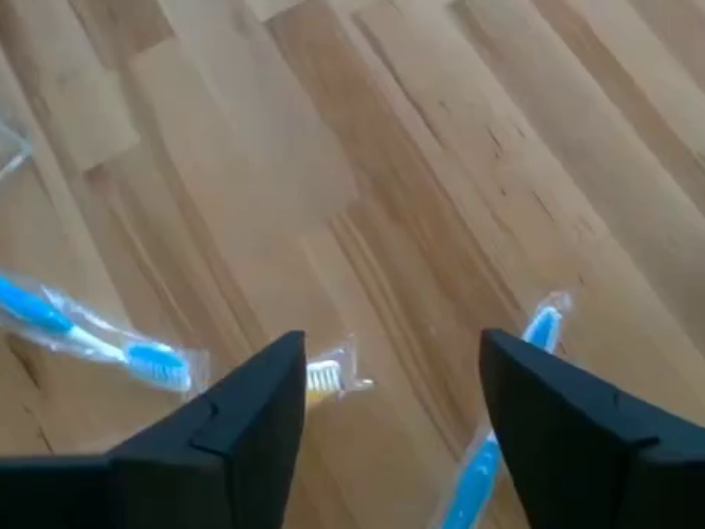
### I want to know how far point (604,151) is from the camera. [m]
approx. 0.238 metres

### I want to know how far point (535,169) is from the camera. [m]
approx. 0.238 metres

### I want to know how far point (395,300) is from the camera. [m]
approx. 0.226 metres

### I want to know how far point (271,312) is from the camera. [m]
approx. 0.227 metres

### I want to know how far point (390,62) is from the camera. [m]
approx. 0.256 metres

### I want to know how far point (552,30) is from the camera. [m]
approx. 0.256 metres

